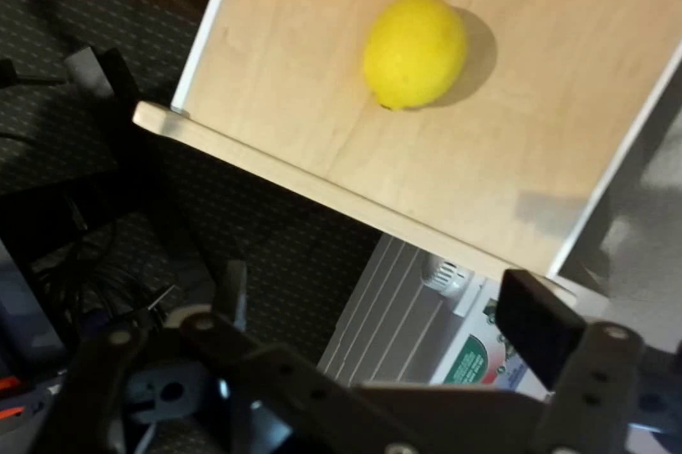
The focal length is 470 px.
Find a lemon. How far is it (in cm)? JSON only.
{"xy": [413, 53], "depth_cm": 31.4}
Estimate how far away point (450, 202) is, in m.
0.395
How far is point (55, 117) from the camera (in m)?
1.080
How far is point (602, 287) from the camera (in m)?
0.491
